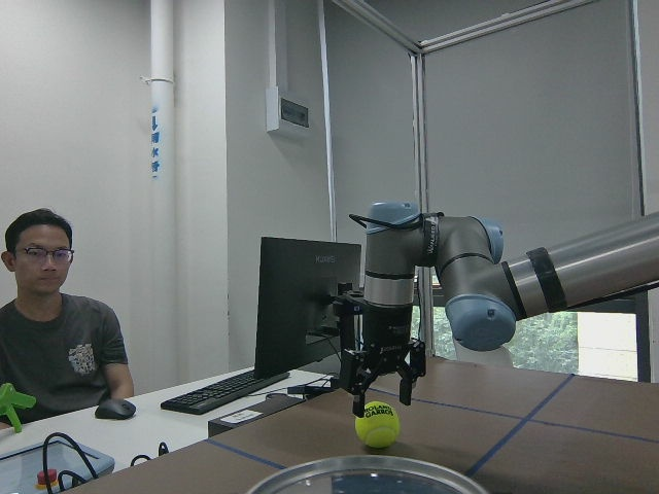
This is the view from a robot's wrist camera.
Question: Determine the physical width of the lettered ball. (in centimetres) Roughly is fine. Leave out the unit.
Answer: 7

